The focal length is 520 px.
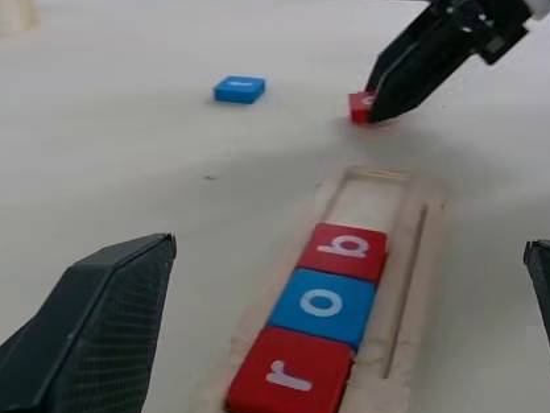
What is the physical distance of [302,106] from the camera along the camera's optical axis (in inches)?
14.53

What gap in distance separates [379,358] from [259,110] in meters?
0.240

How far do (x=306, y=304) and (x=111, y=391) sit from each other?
10.9 centimetres

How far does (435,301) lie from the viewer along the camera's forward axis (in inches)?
7.84

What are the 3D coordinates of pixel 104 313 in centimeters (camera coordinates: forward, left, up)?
(7.1, 2.3, -1.4)

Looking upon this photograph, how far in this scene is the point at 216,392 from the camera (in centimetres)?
15.3

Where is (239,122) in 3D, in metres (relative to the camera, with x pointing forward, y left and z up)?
(0.349, 0.023, 0.056)

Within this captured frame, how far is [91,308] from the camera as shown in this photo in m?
0.069

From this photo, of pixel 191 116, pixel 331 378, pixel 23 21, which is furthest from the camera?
pixel 23 21

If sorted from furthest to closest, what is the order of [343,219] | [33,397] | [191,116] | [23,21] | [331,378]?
[23,21] → [191,116] → [343,219] → [331,378] → [33,397]

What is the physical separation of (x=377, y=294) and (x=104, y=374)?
0.130 meters

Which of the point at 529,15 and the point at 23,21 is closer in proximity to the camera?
the point at 529,15

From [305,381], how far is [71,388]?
95 mm

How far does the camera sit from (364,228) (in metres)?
0.227

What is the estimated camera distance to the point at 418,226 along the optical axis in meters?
0.228

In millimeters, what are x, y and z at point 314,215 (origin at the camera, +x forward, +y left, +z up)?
(236, -18, -4)

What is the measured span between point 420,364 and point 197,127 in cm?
22.6

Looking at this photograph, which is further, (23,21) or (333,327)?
(23,21)

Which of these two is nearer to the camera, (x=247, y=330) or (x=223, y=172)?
(x=247, y=330)

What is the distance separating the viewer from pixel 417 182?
0.259m

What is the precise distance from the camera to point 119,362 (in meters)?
0.075

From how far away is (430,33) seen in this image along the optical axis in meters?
0.285

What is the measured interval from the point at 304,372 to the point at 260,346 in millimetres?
17
